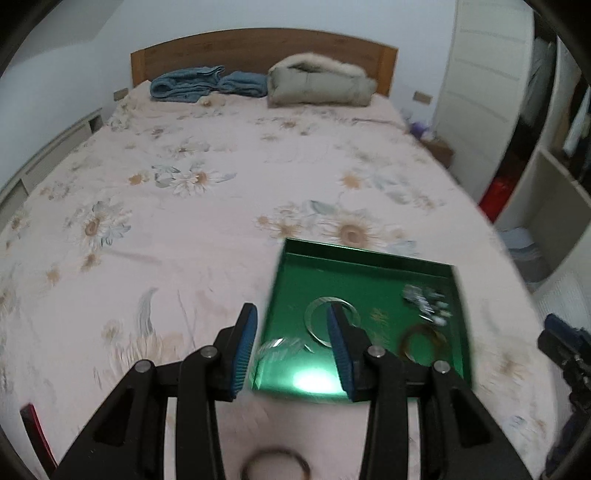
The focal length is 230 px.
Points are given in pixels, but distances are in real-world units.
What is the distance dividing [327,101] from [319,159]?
0.579 m

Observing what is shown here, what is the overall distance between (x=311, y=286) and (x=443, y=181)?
0.623 m

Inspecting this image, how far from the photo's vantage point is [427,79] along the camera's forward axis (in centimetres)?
113.1

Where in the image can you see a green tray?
(292,281)

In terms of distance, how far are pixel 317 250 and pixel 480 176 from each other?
1400 mm

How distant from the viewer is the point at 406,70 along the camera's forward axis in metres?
1.100

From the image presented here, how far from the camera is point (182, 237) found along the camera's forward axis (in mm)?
362

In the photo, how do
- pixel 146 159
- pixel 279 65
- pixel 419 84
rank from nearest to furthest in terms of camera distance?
pixel 146 159
pixel 279 65
pixel 419 84

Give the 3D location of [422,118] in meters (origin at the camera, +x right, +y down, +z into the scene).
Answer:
(1.042, -1.049, 1.392)

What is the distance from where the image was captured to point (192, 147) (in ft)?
2.003

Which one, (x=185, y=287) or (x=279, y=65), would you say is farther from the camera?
(x=279, y=65)

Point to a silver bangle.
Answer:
[314,314]

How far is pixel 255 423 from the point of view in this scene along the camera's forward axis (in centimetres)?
19.3

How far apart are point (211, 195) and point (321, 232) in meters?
0.242

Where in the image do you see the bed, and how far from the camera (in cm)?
(185, 222), 38.7 cm

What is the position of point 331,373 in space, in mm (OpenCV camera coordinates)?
(47, 151, 242)

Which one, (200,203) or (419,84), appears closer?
(200,203)

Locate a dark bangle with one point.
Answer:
[275, 467]

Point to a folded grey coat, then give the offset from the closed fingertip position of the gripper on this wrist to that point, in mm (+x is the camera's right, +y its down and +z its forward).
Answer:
[318,83], offset (119, -809, 726)

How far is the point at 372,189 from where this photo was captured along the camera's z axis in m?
0.511

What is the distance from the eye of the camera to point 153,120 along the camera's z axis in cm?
84.2

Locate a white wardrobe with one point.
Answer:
(488, 92)

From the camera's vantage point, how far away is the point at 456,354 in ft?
0.824
